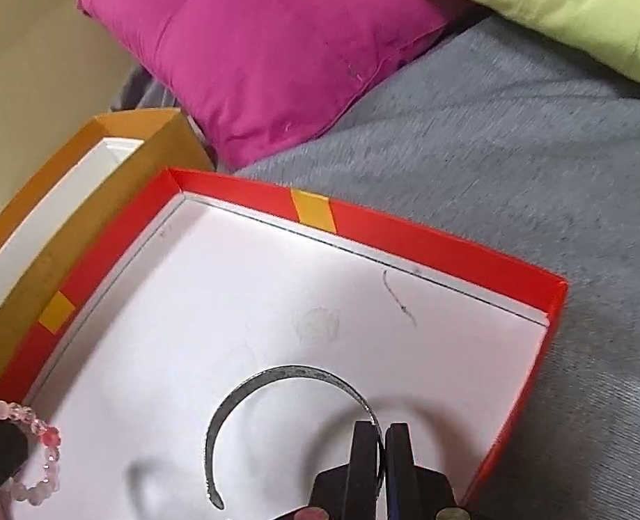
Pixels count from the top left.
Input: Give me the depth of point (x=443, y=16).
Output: 32.8cm
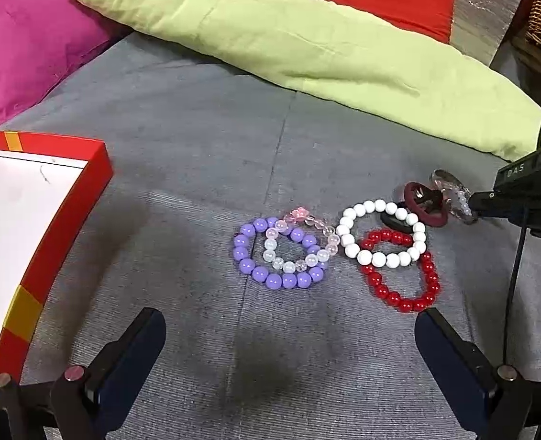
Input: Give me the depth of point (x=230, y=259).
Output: 17.9cm
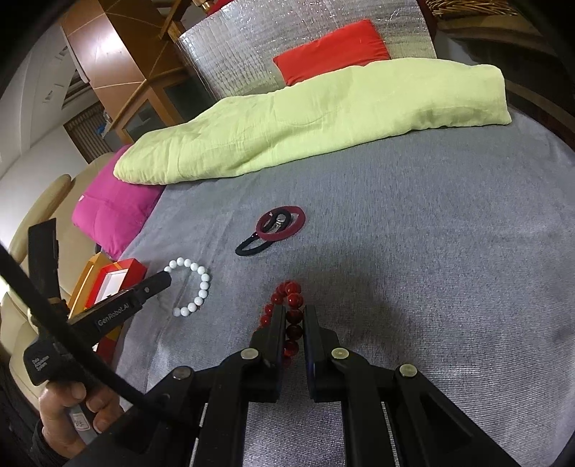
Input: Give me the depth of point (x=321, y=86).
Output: 30.6cm
